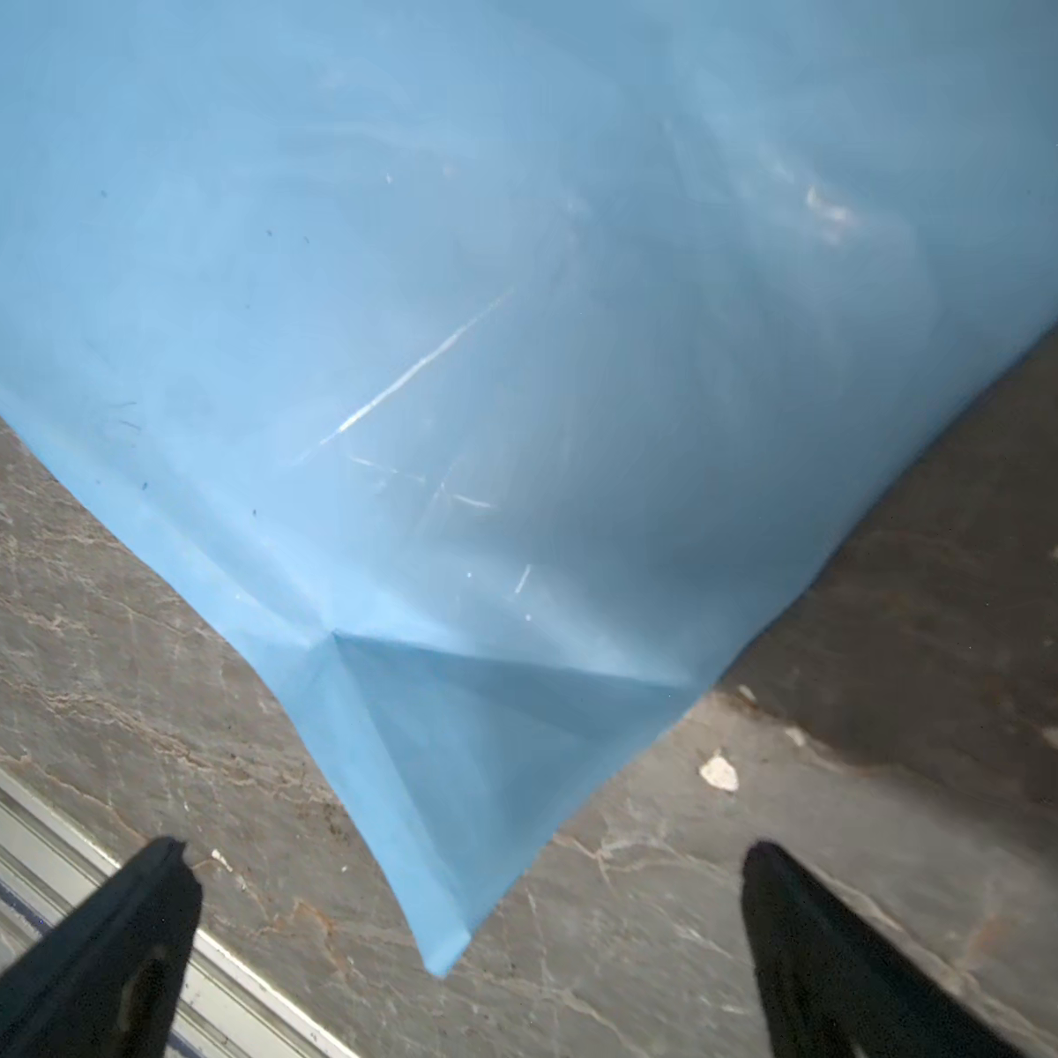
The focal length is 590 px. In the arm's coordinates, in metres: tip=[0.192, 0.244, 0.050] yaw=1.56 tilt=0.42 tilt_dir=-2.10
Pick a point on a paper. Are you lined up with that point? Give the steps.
Paper: at (482, 321)
Going straight down, the gripper lands at: (550, 718)
Gap right in the picture ≈ -0.016 m
Gap up in the picture ≈ 0.080 m
Picture right, in the arm's axes = (cos(yaw), sin(yaw)) = (cos(1.56), sin(1.56)) = (0.011, 1.000)
Picture up, in the arm's axes = (-sin(yaw), cos(yaw)) = (-1.000, 0.011)
Move = gap right × picture right + gap up × picture up = -0.016 × (0.011, 1.000) + 0.080 × (-1.000, 0.011) = (-0.080, -0.015) m
Goal = tip + move = (0.192, 0.244) + (-0.080, -0.015) = (0.112, 0.229) m
Distance to move = √((-0.080)² + (-0.015)²) = 0.081 m
Lined up (within 0.02 m)? 0.081 ≥ 0.02, so no
